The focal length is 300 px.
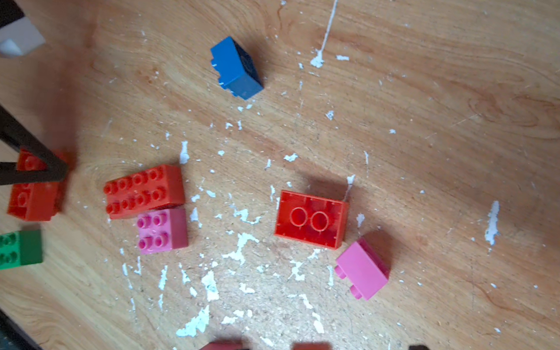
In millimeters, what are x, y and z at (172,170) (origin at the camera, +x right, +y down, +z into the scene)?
(-90, -2, 280)

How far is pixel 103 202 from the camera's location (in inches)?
12.67

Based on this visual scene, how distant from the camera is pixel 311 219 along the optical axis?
0.211m

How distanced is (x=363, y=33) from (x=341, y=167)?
100 millimetres

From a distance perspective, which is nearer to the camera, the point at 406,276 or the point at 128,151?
the point at 406,276

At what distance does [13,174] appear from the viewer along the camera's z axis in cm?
28.4

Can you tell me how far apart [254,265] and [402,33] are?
0.207 metres

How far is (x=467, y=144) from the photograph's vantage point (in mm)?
195

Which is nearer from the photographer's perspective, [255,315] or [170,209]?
[255,315]

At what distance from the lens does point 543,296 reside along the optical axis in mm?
166

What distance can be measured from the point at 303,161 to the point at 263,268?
8.8 centimetres

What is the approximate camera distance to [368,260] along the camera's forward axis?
18.4 centimetres

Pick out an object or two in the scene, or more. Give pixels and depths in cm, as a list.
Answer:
- long red brick (144,191): 27.6 cm

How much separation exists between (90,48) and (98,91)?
4.4 centimetres

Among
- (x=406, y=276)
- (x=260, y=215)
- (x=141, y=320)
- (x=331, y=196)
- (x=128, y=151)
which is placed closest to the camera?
(x=406, y=276)

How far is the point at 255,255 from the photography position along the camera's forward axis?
0.825 ft

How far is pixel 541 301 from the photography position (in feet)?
0.546

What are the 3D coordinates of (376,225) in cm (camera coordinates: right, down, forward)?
(7.3, 3.5, 21.5)
